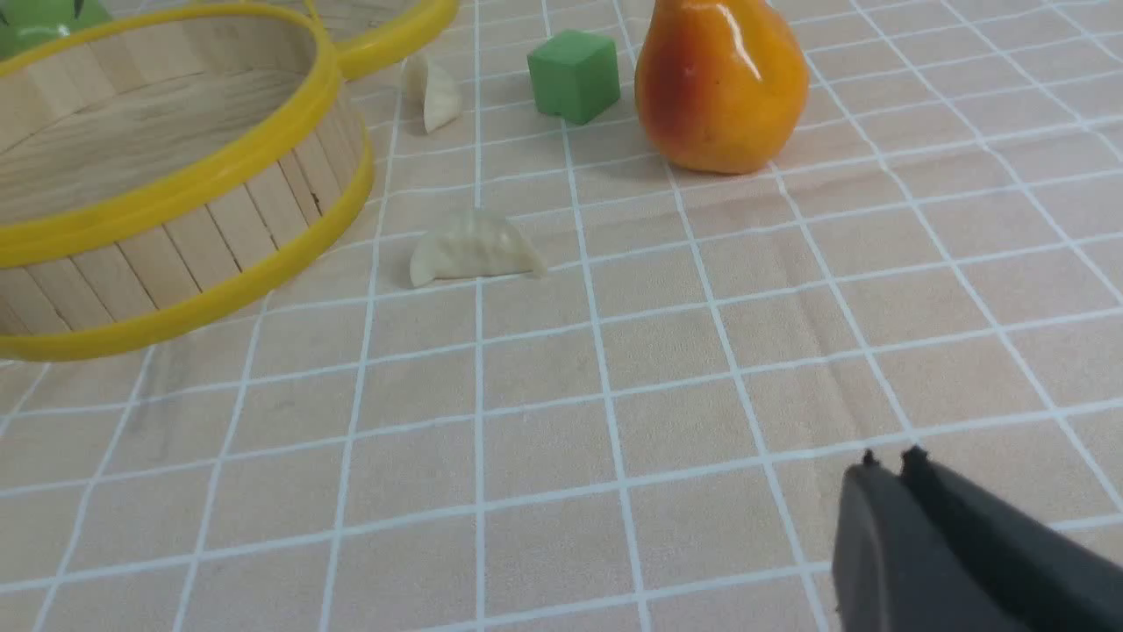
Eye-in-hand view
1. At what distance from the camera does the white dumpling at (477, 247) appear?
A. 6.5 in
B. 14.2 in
B.
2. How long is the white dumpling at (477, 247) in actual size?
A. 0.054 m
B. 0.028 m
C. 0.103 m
A.
